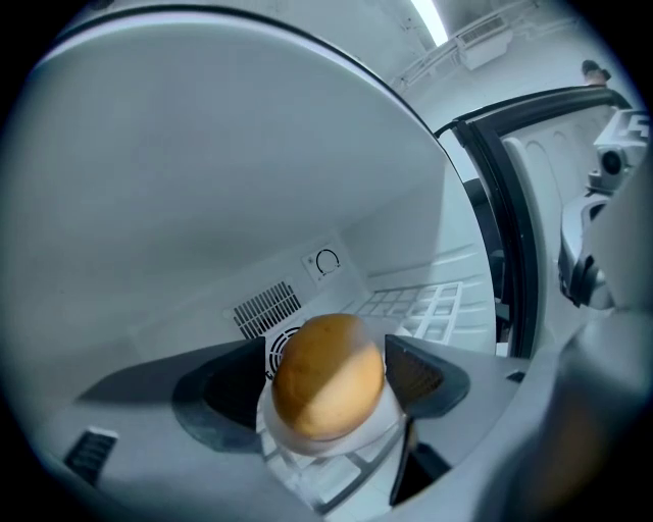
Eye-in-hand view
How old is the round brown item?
The photo can't show how old it is.
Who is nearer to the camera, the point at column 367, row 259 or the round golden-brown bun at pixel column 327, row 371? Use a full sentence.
Between the point at column 367, row 259 and the round golden-brown bun at pixel column 327, row 371, the one closer to the camera is the round golden-brown bun at pixel column 327, row 371.
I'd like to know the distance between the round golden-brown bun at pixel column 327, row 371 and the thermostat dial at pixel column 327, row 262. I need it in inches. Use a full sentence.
The 3D distance between the round golden-brown bun at pixel column 327, row 371 and the thermostat dial at pixel column 327, row 262 comes to 8.3 in.
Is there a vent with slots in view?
Yes, there is a slotted vent on the white inner wall.
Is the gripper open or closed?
Partly open, around a round item
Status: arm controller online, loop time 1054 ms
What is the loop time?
1054 ms
